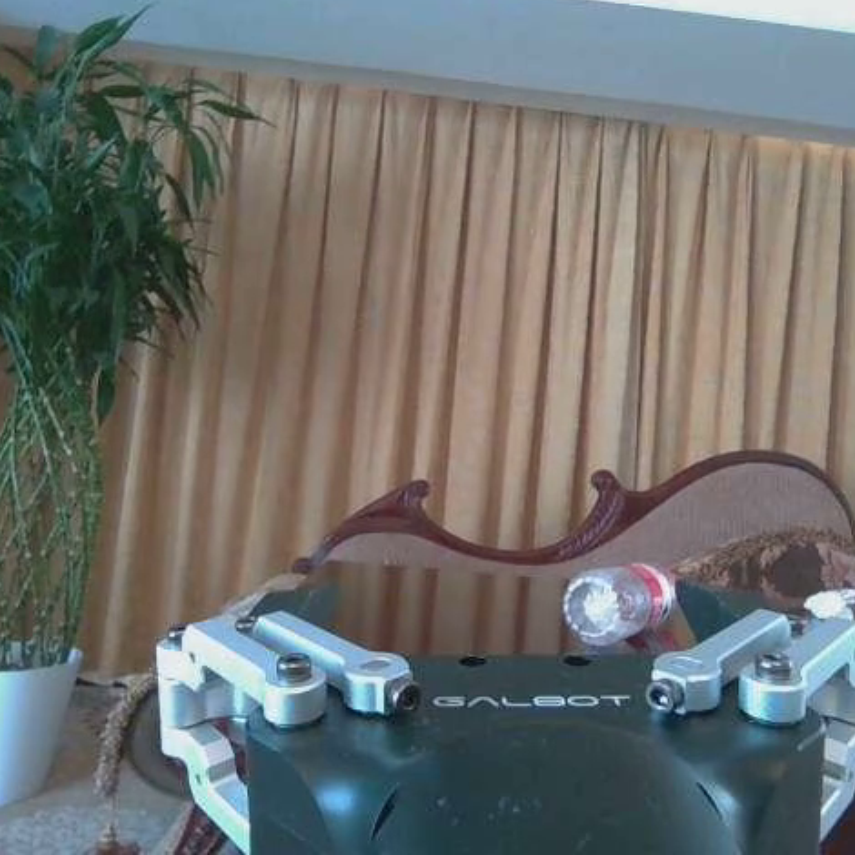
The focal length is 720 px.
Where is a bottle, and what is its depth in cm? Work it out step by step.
Position in the image: (612, 604)
Edges: (612, 568), (626, 639)
Size in pixels = sqrt((626 - 612)^2 + (639 - 568)^2) = 72 px
Physical size: about 6.0 cm
Depth = focal length * physical size / size in pixels = 720 * 6.0 / 72 = 60.0 cm
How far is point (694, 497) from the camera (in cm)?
217.0
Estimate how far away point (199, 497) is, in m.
2.604
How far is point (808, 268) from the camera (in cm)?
284.1
